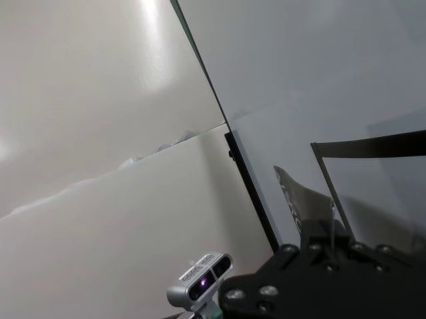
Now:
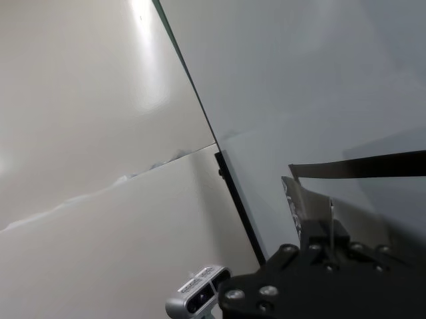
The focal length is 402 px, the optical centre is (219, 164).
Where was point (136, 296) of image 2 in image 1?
[144, 281]
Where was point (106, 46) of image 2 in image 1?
[109, 22]
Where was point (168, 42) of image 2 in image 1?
[174, 17]
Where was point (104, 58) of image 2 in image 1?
[108, 35]
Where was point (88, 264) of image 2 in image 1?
[95, 250]
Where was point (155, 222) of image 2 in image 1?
[163, 206]
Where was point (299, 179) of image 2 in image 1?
[323, 159]
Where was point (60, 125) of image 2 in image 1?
[63, 107]
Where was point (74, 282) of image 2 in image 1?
[81, 267]
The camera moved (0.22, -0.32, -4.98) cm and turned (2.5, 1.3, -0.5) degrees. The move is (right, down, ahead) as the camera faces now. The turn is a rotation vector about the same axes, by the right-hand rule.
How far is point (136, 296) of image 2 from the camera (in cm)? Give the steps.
Match in image 1: (144, 281)
Lens distortion: small
Corrected for the turn = (144, 281) rotated by (-2.5, -1.3, 0.5) degrees = (132, 300)
Parallax in x = 132 - 136 = -4 px, too small to triangulate
Depth by eye ~ 109.3 cm
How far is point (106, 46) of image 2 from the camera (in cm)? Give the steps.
Match in image 1: (109, 22)
Lens distortion: small
Corrected for the turn = (109, 22) rotated by (-2.5, -1.3, 0.5) degrees = (102, 40)
Parallax in y = 40 - 46 = -6 px, too small to triangulate
Depth by eye ~ 124.9 cm
